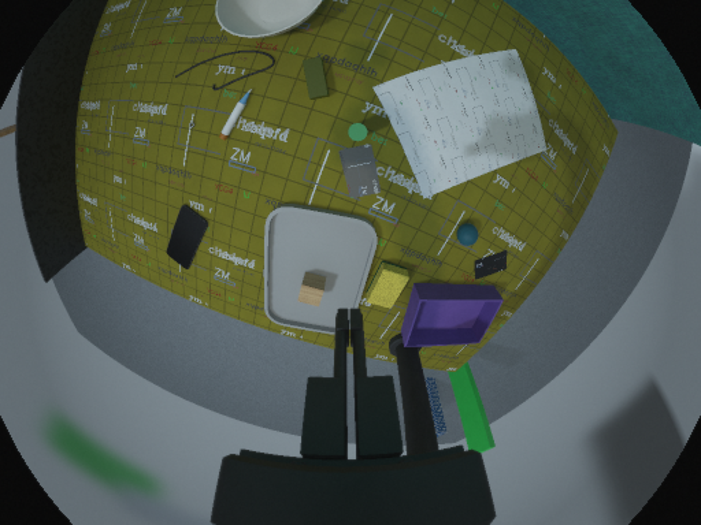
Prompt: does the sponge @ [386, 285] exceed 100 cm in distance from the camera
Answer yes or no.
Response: no

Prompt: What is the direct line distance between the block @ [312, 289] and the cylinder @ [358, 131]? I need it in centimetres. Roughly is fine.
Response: Straight line: 29 cm.

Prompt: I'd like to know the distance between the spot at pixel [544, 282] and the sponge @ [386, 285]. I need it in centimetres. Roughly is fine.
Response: About 199 cm.

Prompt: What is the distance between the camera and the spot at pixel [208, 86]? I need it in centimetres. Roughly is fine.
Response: Roughly 28 cm.

